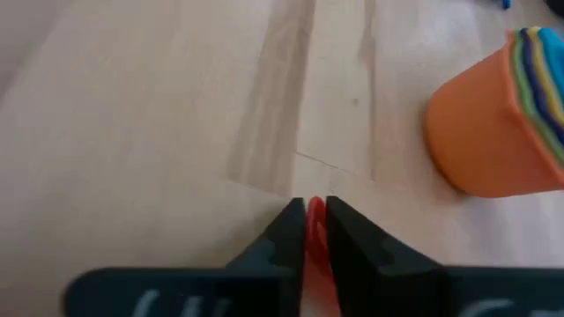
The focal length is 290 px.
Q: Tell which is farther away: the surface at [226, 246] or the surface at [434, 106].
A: I'd go with the surface at [434, 106].
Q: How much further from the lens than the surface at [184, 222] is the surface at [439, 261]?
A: The surface at [439, 261] is 2.0 inches farther back.
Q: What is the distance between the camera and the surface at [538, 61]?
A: The surface at [538, 61] sits about 4.8 inches away.
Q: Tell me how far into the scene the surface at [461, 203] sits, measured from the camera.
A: I'd estimate 6.2 inches.
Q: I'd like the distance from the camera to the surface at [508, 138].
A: The depth is 4.8 inches.
